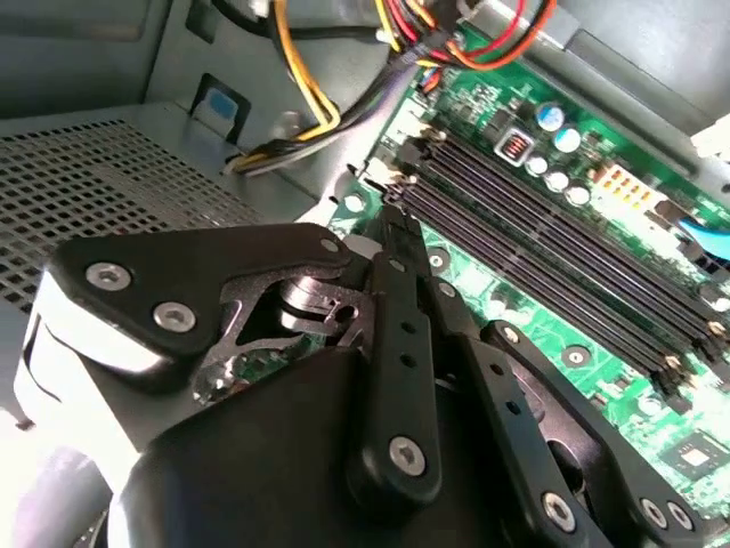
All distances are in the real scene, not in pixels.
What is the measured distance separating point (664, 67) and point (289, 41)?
13.4cm

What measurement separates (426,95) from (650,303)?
11.7 cm

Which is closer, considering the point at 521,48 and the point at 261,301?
the point at 261,301

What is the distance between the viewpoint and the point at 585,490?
9.2cm

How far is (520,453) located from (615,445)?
0.034 metres

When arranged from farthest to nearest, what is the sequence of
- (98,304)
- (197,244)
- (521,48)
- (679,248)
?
(679,248) → (521,48) → (197,244) → (98,304)

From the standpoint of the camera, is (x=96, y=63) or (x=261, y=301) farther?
(x=96, y=63)

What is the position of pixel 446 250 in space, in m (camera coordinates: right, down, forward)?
(0.036, -0.009, 0.194)

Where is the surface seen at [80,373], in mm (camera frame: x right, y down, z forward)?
(-43, 15, 68)

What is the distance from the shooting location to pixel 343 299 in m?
0.115

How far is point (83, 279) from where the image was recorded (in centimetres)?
6.9

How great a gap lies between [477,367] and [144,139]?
0.499ft

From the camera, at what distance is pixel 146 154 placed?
167 millimetres

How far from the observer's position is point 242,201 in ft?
0.576

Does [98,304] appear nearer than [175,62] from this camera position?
Yes

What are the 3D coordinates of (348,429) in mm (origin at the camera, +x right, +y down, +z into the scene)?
(-2, 25, 72)

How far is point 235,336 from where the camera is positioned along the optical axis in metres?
0.099

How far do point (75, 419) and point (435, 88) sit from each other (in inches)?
5.99

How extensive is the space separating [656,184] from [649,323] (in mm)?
57

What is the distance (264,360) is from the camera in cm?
24.5

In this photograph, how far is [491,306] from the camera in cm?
19.4

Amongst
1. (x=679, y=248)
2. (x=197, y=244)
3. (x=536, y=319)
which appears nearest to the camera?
(x=197, y=244)

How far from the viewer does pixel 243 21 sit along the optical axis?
185mm
